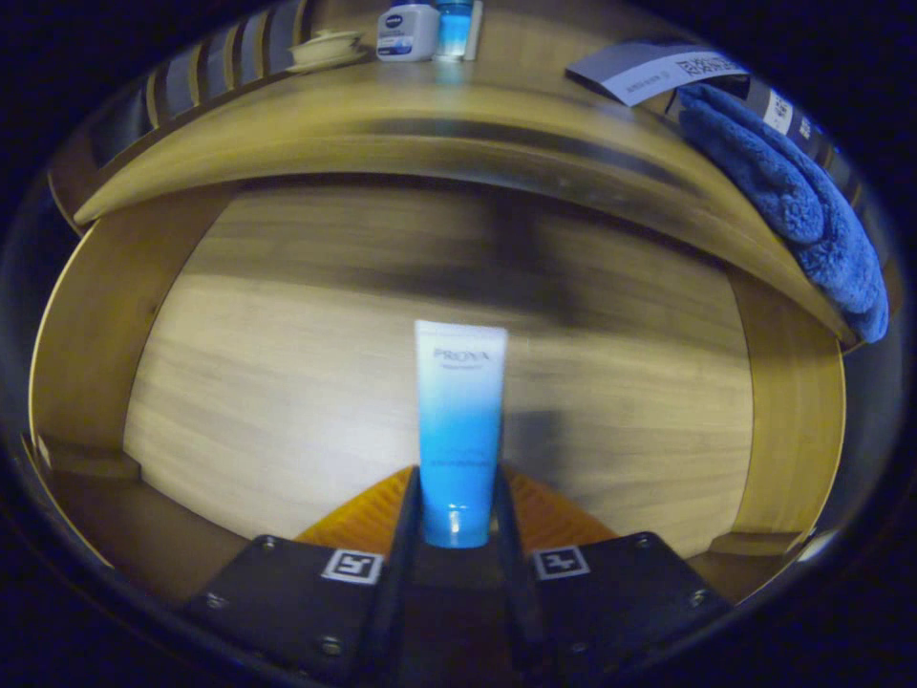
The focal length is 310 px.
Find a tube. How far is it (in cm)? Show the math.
Position in the image: (453, 457)
Edges: (420, 433), (499, 438)
Span in the image = sqrt((499 - 420)**2 + (438 - 433)**2) = 79 px
Real span ~ 3.1 cm
Depth = focal length * real span / span in the image = 310 * 3.1 / 79 = 12.2 cm
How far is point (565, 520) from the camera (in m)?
0.089
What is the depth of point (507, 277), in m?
0.190
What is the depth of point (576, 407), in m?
0.173
